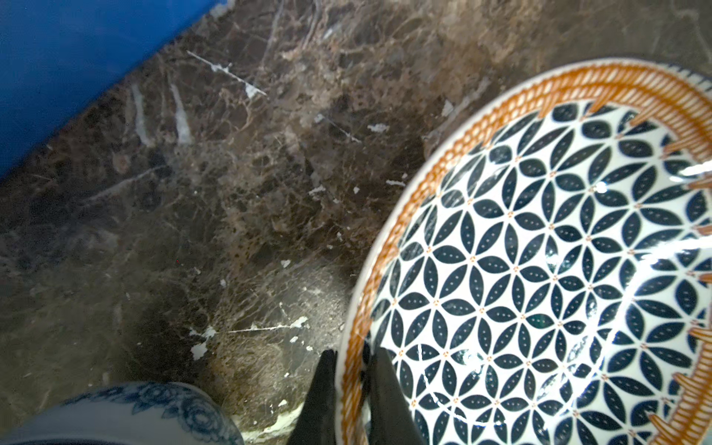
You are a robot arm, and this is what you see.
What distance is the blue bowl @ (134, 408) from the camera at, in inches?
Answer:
Looks like 3.7 in.
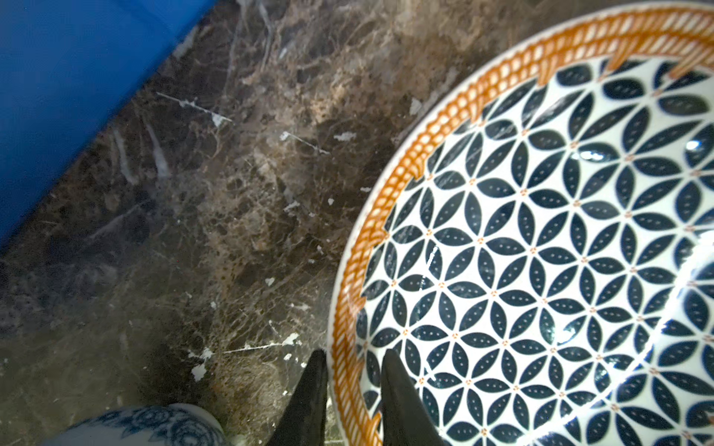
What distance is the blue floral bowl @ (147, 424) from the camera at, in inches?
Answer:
Looks like 4.1 in.
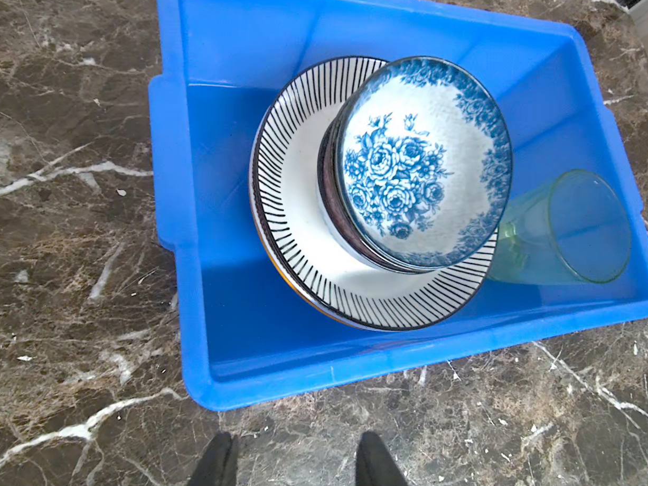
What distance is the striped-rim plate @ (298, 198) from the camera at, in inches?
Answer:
Looks like 10.7 in.
